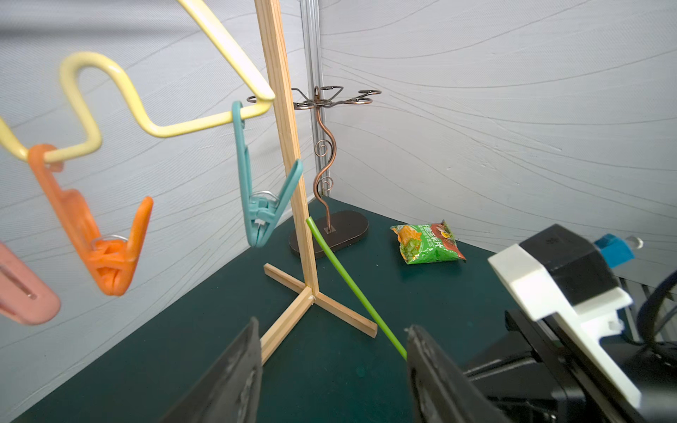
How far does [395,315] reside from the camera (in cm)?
43.4

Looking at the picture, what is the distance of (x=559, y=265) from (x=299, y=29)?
677 mm

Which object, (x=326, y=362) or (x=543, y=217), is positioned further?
(x=543, y=217)

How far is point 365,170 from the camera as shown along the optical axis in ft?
2.36

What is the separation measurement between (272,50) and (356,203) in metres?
0.58

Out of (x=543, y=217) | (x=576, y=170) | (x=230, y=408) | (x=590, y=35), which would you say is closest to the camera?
(x=230, y=408)

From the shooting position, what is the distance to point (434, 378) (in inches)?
2.86

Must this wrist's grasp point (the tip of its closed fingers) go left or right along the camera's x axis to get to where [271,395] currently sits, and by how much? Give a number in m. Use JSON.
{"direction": "left", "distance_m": 0.093}

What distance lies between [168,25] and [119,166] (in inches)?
8.96

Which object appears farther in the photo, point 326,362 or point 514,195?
point 514,195

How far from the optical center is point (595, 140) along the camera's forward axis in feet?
1.34

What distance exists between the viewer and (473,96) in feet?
1.59

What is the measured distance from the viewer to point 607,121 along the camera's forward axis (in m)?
0.39

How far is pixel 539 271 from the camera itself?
12.8 cm

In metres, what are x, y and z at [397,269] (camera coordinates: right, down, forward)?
(0.136, 0.131, 0.520)

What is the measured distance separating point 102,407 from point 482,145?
0.79 metres

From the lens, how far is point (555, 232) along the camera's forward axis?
0.474 feet

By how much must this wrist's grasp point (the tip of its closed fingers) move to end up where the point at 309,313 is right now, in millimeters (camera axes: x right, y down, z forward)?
(-49, 140, 351)

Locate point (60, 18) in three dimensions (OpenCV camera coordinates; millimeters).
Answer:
(-346, -220, 296)

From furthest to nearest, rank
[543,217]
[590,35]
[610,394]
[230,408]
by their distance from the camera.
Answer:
[543,217] > [590,35] > [610,394] > [230,408]

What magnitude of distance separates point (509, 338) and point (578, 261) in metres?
0.09

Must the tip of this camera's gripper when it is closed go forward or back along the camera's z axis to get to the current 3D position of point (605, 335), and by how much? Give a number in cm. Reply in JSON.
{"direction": "forward", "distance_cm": 3.4}

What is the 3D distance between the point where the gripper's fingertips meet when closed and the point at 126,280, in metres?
0.11

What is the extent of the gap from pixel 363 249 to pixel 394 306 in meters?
0.16

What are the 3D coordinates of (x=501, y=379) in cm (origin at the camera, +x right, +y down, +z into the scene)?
(11.4, 11.2, 16.2)

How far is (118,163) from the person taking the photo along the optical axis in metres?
0.38

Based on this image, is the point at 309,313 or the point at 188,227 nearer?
the point at 309,313
